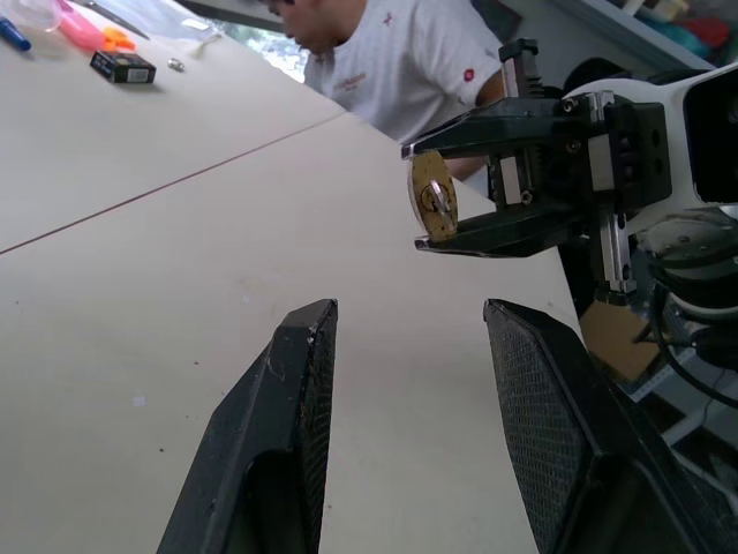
From the white shirt at pixel (404, 58), how far is the surface at (294, 376) (centimeters)?
Roughly 91.5 centimetres in a straight line.

From this vantage point, how far off is the white shirt at pixel (404, 58) (centimeters)?
About 87.3 centimetres from the camera.

Please report the distance between the lens and the surface at (542, 216). Answer in centimeters.
Somewhere near 17.1 centimetres.

Tell me the distance between the camera and the surface at (294, 376). Answer in centimeters.
The depth is 6.9 centimetres.

Tell me the distance from the viewpoint to the surface at (679, 141). Answer in centimeters.
Its depth is about 16.4 centimetres.

Who's closer to the camera, the surface at (110, 25) or the surface at (547, 429)?
It's the surface at (547, 429).

In this image, is the surface at (504, 253) over 30 centimetres away from the camera? (yes/no)
no

